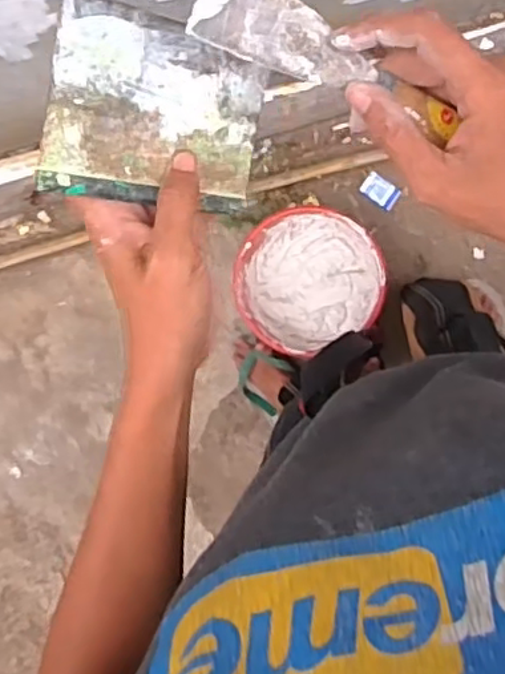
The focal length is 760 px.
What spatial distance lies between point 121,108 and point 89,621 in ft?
0.865

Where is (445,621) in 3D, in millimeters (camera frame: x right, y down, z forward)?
(65, 94, 257)

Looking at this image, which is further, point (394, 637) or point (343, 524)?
point (343, 524)

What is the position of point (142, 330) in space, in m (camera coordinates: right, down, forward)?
(-0.053, -0.004, 0.381)

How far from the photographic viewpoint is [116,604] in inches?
16.51

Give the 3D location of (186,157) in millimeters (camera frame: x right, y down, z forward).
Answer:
(-33, -91, 382)

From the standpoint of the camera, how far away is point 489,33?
123.8 centimetres

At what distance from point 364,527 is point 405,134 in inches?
6.79

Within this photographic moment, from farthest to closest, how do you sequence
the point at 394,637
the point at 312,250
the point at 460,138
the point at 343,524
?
the point at 312,250 > the point at 460,138 > the point at 343,524 > the point at 394,637

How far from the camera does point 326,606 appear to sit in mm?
270

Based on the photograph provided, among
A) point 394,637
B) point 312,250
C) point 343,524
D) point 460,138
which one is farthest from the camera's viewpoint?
point 312,250

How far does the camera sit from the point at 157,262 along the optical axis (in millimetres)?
359

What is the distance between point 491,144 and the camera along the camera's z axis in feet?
1.053

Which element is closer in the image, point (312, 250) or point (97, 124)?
point (97, 124)

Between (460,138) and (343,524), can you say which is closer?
(343,524)

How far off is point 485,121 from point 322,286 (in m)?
1.066

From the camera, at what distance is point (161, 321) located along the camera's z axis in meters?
0.373

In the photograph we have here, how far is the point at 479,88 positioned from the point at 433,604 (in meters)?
0.206

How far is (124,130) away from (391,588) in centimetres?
23.5

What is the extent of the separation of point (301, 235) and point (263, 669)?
117.1 centimetres

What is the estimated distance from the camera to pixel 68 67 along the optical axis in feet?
1.103

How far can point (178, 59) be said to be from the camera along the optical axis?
367 mm

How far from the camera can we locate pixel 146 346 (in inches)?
15.10
